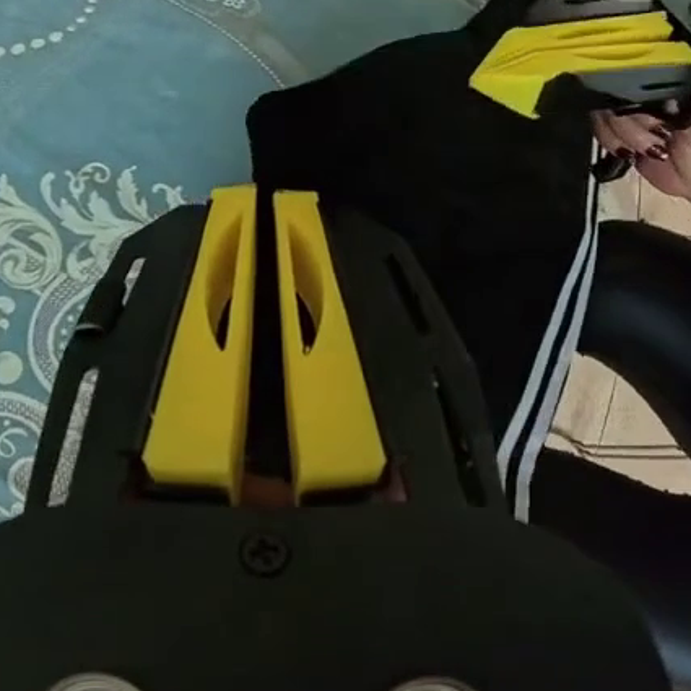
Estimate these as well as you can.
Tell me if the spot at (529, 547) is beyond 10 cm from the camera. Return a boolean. False
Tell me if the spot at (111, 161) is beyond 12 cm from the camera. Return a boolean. True
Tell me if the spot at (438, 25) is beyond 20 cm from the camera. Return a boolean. True
